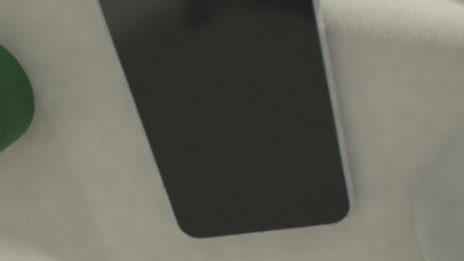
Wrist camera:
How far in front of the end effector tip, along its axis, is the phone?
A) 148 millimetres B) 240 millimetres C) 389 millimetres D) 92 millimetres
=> D
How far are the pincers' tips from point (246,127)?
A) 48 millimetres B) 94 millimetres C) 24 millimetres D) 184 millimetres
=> B
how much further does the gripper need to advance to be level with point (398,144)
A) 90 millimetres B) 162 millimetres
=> A
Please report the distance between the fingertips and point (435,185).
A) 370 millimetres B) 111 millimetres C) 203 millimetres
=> B
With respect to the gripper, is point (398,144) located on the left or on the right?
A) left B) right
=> B
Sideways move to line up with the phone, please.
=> Right by 2 millimetres
